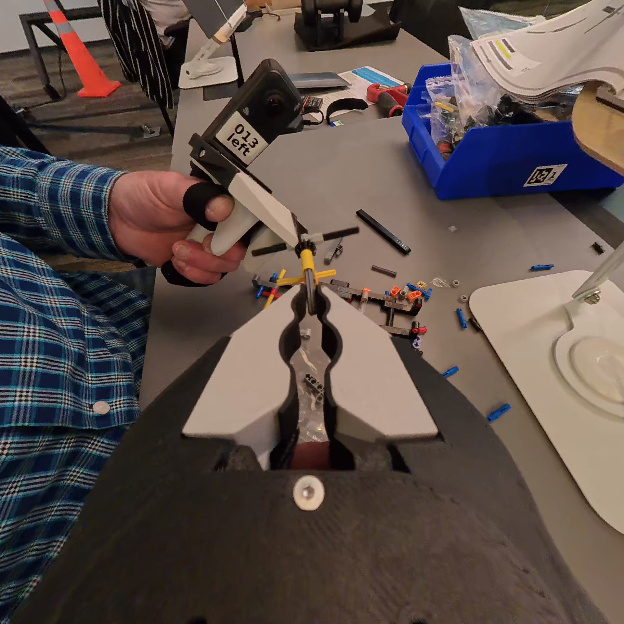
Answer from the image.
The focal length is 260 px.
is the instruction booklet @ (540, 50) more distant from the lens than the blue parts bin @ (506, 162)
No.

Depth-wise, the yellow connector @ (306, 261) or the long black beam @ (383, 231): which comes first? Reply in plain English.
Should be the yellow connector.

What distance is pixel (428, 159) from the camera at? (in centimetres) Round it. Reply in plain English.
Pixel (428, 159) sits about 38 centimetres away.

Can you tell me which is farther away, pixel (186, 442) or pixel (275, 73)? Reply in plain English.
pixel (275, 73)

